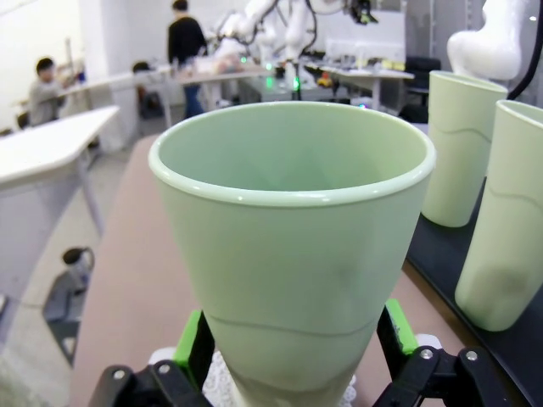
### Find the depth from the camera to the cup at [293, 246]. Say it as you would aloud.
Sixty-four millimetres

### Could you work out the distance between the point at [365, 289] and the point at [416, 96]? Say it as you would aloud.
Three thousand five hundred three millimetres

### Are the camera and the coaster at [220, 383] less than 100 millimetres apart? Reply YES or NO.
NO

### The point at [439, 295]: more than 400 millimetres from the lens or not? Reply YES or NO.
NO

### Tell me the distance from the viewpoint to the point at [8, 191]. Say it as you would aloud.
Six hundred twelve millimetres

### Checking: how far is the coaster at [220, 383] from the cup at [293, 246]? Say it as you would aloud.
One hundred fifty-seven millimetres

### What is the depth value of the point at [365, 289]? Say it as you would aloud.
Seventy-seven millimetres

